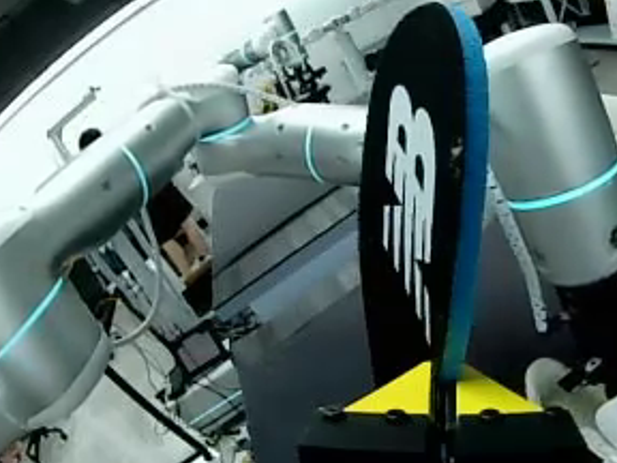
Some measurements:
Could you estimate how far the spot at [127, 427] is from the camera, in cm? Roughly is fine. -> around 285 centimetres
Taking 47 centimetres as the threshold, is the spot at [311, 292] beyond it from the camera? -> yes
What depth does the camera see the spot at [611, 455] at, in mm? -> around 316 millimetres
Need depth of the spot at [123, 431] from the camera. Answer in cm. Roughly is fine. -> around 284 centimetres
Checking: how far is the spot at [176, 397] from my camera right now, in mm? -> around 1947 millimetres
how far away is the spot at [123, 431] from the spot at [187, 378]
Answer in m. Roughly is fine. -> around 1.44 metres
